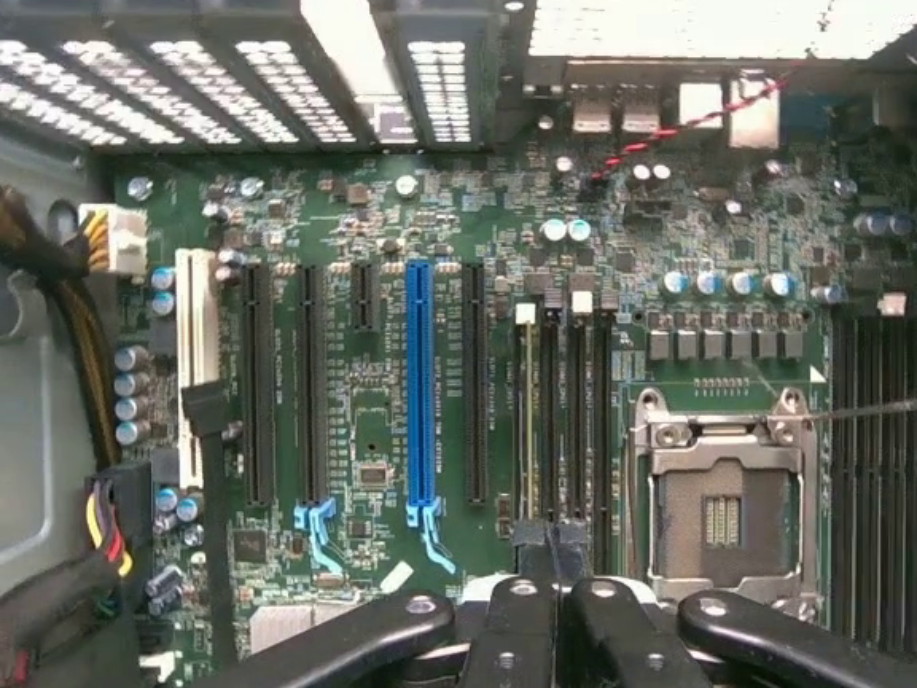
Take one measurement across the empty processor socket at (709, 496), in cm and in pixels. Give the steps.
Physical size ≈ 6.5 cm
Edge pixels: (651, 496), (815, 496)
Apparent size = 815 − 651 = 164 px
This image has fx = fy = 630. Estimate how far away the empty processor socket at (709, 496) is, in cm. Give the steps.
Depth = focal length × physical size / apparent size = 630 × 6.5 / 164 = 25.0 cm
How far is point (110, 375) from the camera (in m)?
0.23
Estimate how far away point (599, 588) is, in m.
0.11
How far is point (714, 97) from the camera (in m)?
0.21
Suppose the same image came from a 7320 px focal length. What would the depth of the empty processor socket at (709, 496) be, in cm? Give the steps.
Depth = focal length × physical size / apparent size = 7320 × 6.5 / 164 = 290.1 cm
